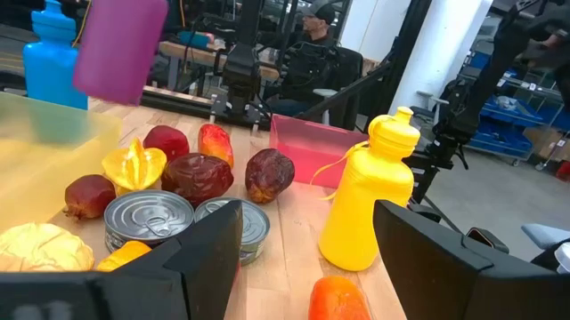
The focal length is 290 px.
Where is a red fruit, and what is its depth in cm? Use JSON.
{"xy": [90, 192], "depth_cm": 30.0}
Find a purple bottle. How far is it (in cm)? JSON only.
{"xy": [126, 21], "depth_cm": 30.7}
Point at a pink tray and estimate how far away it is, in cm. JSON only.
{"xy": [315, 143], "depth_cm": 69.7}
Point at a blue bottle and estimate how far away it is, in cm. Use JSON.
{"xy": [50, 54], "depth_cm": 39.2}
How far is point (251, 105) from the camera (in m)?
0.756
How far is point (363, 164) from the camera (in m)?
0.303
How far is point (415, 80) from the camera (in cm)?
407.1
